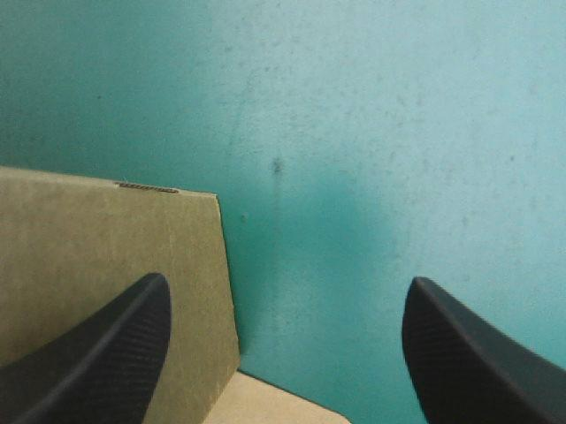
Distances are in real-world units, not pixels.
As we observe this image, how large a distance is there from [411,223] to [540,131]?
0.086 metres

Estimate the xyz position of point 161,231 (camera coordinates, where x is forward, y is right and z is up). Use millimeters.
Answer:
(177, -49, -16)

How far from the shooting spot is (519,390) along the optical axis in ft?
0.227

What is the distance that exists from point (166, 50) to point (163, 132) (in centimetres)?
5.0

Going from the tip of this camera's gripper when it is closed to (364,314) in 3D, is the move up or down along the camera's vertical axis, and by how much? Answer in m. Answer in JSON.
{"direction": "down", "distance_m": 0.041}

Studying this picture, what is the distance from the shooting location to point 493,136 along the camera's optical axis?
0.247 m

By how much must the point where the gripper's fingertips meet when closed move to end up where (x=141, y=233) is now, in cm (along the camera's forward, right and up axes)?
(3.7, -5.2, 1.7)

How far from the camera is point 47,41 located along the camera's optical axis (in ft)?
0.907

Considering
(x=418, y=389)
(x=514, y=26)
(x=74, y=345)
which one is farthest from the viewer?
(x=514, y=26)

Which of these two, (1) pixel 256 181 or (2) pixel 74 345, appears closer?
(2) pixel 74 345

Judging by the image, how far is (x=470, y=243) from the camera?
250 millimetres

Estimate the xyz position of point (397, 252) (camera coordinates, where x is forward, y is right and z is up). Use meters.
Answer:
(0.256, 0.067, -0.036)

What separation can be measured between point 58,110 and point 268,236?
154mm

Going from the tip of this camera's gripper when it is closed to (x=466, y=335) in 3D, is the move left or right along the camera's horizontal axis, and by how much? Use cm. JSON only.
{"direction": "right", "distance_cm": 3.6}

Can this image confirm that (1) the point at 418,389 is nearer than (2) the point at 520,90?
Yes

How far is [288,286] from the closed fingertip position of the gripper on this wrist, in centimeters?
14.4

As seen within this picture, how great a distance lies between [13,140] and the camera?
28.2 cm

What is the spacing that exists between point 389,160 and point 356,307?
0.089 meters

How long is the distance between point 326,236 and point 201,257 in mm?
78

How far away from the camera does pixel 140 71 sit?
270 mm

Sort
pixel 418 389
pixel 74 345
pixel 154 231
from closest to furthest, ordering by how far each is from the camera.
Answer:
pixel 74 345 < pixel 418 389 < pixel 154 231

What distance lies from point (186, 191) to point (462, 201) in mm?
160

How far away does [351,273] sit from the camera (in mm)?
259

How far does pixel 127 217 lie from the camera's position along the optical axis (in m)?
0.150

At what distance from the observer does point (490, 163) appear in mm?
247

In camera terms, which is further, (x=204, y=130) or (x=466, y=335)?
(x=204, y=130)

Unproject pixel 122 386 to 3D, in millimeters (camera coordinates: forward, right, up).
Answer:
(91, -33, -40)
